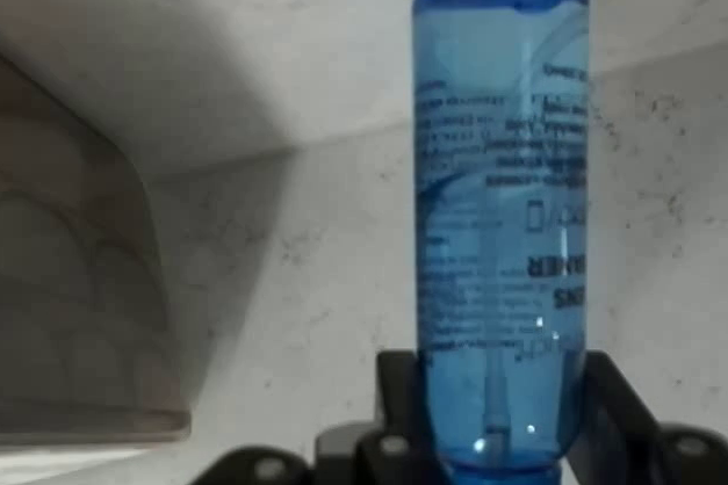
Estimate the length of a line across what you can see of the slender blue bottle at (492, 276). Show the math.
True size ≈ 3.0 cm
Endpoints: (416, 276), (586, 276)
Size in pixels = 586 - 416 = 170 px
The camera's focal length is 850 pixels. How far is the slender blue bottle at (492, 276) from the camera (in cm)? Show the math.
Distance from the camera = focal length × true size / size in pixels = 850 × 3.0 / 170 = 15.0 cm
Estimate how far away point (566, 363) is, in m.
0.151
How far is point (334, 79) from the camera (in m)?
0.204
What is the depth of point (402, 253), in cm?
23.4
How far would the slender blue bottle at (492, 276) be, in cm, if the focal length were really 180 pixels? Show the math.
Distance from the camera = focal length × true size / size in pixels = 180 × 3.0 / 170 = 3.2 cm
